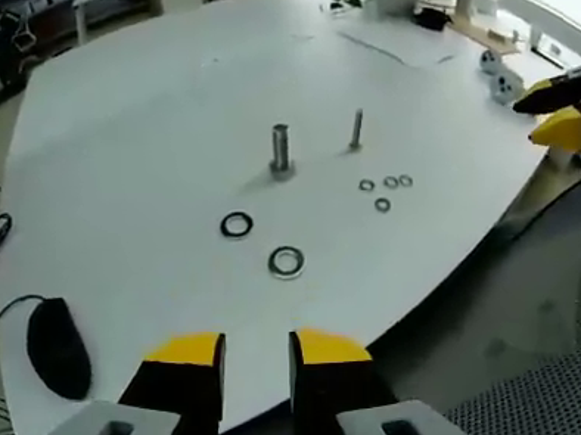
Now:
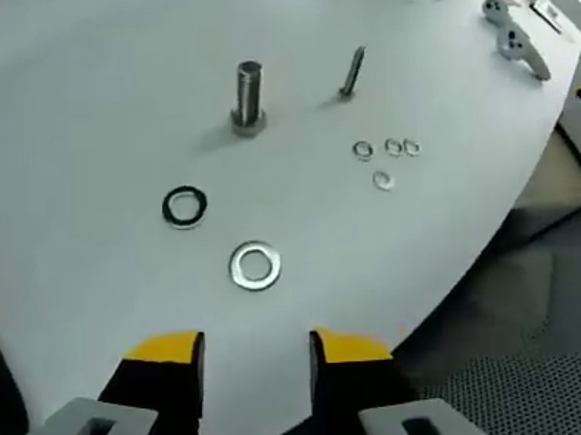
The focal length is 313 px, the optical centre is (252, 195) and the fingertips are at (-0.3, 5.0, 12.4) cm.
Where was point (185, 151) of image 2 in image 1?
[235, 189]
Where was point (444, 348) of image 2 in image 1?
[437, 336]
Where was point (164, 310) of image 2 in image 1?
[217, 295]
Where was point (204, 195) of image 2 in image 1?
[250, 218]
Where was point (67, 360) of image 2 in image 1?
[135, 335]
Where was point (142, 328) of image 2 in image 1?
[198, 314]
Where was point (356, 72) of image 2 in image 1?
[358, 130]
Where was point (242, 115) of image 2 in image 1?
[277, 163]
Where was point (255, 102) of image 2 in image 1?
[285, 154]
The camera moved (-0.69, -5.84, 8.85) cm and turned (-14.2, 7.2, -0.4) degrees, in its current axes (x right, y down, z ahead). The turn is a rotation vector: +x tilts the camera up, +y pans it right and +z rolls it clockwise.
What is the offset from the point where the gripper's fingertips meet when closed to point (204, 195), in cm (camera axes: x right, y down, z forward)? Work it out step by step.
In image 1: (250, 218)
Lens distortion: small
Without the rotation = (250, 218) rotated by (14.2, -7.2, 0.4) degrees = (210, 139)
Parallax in y = 139 - 195 = -56 px
Pixels from centre = 139 - 195 = -56 px
Depth = (focal length · move down - pixels from centre · move ahead) / parallax = (313 · (-5.84) - (-56) · 8.85) / (-56) = (-1827.92 - (-495.6)) / (-56) = -1332.32 / (-56) = 23.8 cm
Right of the camera = (x - centre x) · depth / focal length = (204 - 252) · 23.8 / 313 = -3.6 cm
Down from the camera = (y - centre y) · depth / focal length = (195 - 195) · 23.8 / 313 = 0.0 cm
Offset = (right, down, depth) - fingertips = (-3.6, 0.0, 23.8) - (-0.3, 5.0, 12.4) = (-3.3, -5.0, 11.4) cm
If I closed now, would that point be between the fingertips? no
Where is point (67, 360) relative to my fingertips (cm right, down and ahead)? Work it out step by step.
In image 1: (135, 335)
Lens distortion: too large to triangulate
Depth by eye ≈ 17.6 cm
Right of the camera ≈ -13.6 cm
Down from the camera ≈ 12.1 cm
Offset = (right, down, depth) - fingertips = (-13.6, 12.1, 17.6) - (-0.3, 5.0, 12.4) = (-13.3, 7.1, 5.2) cm
If I closed now, would that point be between the fingertips? no
